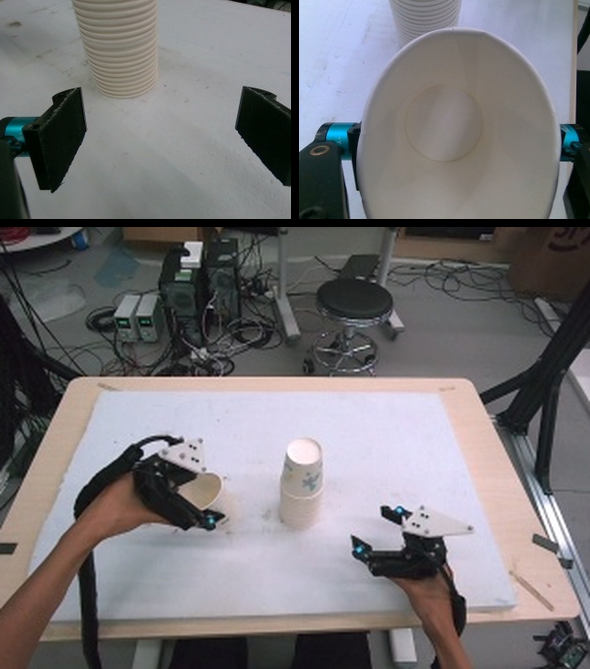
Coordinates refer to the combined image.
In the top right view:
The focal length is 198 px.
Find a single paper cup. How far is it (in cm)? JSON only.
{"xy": [454, 137], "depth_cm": 11.6}
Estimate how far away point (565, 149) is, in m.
0.079
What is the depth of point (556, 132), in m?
0.073
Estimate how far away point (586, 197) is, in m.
0.062
